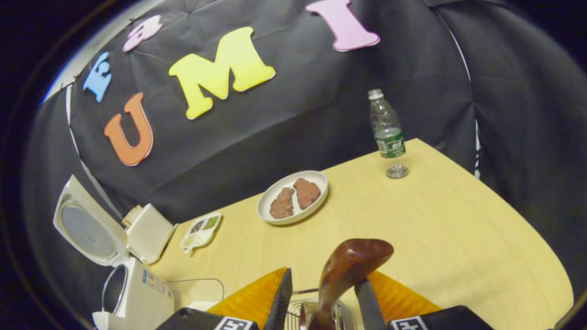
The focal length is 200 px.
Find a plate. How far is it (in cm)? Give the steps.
Pixel: (310, 175)
Endpoints: (259, 215), (327, 181)
Apparent size = sqrt((327 - 259)^2 + (215 - 181)^2) = 76 px
Physical size ≈ 19.9 cm
Depth = focal length * physical size / apparent size = 200 * 19.9 / 76 = 52.4 cm
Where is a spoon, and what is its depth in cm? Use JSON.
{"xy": [360, 255], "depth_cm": 9.8}
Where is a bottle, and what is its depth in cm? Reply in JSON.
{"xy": [385, 124], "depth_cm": 37.2}
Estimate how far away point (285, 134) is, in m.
0.641
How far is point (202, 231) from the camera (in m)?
0.534
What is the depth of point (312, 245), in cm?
36.3
